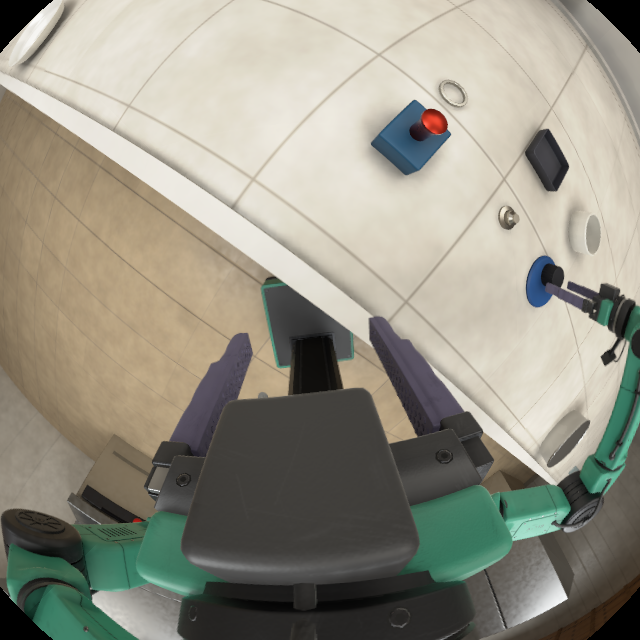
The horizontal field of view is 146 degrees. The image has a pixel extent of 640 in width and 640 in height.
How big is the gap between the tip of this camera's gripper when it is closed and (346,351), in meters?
1.080

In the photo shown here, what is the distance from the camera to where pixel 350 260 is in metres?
0.360

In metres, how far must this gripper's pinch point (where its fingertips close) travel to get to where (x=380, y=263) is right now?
0.239

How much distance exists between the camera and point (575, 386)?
0.545 meters

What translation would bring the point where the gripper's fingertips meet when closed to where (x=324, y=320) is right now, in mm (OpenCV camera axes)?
(28, -9, 993)

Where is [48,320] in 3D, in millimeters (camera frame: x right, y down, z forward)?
(-2404, 4, 1282)

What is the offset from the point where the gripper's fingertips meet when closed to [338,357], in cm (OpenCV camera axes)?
(9.9, 17.6, 107.2)

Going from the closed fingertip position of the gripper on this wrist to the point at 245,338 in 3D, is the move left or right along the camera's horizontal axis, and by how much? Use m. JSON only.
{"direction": "left", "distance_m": 0.041}

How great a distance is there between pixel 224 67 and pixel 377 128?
26.3 centimetres

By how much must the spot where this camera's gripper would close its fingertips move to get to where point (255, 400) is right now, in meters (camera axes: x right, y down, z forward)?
(-0.006, 0.006, -0.120)

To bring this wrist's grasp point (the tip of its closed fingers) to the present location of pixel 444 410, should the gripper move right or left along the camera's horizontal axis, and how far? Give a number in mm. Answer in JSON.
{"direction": "right", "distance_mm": 51}

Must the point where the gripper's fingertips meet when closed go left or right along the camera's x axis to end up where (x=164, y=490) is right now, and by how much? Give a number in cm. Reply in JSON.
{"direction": "left", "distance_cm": 3.3}

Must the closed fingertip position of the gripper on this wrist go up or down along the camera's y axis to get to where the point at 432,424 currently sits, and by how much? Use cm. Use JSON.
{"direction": "down", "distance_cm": 2.4}

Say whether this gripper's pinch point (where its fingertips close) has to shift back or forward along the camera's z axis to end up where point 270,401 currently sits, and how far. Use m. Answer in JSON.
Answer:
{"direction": "back", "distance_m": 0.121}

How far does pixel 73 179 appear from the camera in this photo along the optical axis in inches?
36.41

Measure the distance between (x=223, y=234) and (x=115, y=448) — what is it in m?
2.691

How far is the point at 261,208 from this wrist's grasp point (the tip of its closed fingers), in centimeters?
24.1

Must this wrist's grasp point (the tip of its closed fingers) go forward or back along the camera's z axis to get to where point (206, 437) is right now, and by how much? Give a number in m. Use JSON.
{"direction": "back", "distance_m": 0.087}

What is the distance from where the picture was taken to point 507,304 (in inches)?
15.83

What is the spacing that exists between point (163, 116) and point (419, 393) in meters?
0.478
